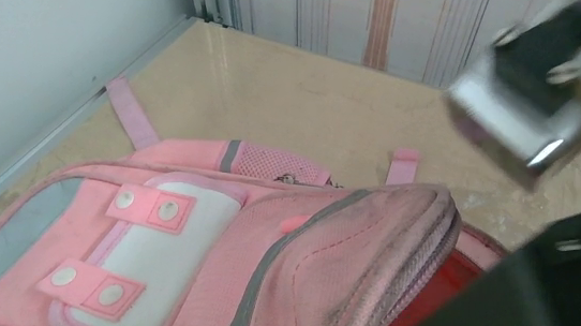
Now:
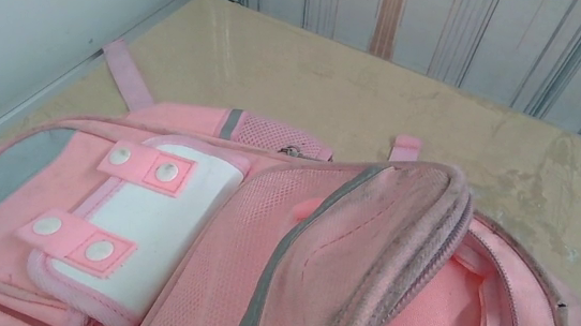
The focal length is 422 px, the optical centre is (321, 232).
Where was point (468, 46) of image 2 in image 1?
[462, 50]
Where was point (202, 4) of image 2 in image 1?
[197, 33]
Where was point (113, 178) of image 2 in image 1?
[120, 222]
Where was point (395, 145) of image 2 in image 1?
[393, 159]
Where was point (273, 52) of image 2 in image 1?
[269, 74]
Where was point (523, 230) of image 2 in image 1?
[526, 233]
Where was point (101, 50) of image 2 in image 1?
[104, 88]
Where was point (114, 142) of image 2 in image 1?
[119, 185]
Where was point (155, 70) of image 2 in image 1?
[157, 104]
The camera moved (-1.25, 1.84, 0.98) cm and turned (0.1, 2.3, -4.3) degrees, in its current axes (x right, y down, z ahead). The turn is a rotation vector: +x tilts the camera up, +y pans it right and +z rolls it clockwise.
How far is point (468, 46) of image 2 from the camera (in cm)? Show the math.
Match in image 1: (462, 50)
Lens distortion: small
With the camera's turn undone = (462, 50) rotated by (-0.1, -2.3, 4.3) degrees = (456, 64)
Shift in y = 64 - 46 = 18 px
Pixels from centre = 64 - 232 = -168 px
Depth = (focal length · move down - pixels from centre · move ahead) / shift = (422 · 1.84 - (-168) · 0.98) / 18 = (776.48 - (-164.64)) / 18 = 941.12 / 18 = 52.3 cm
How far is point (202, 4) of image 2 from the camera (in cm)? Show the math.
Match in image 1: (197, 33)
Lens distortion: small
With the camera's turn undone = (197, 33) rotated by (-0.1, -2.3, 4.3) degrees = (194, 22)
Shift in y = 22 - 4 = 18 px
Pixels from centre = 22 - 232 = -210 px
Depth = (focal length · move down - pixels from centre · move ahead) / shift = (422 · 1.84 - (-210) · 0.98) / 18 = (776.48 - (-205.8)) / 18 = 982.28 / 18 = 54.6 cm
